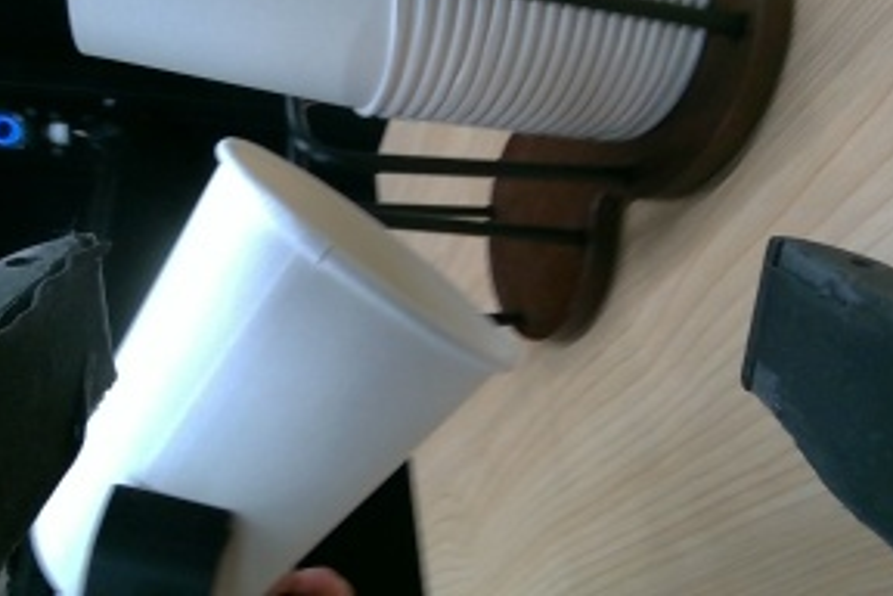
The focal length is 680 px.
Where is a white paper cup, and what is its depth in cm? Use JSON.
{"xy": [311, 349], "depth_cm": 11.8}
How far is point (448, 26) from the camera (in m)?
0.189
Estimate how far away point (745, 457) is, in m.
0.195
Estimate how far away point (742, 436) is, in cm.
19.7
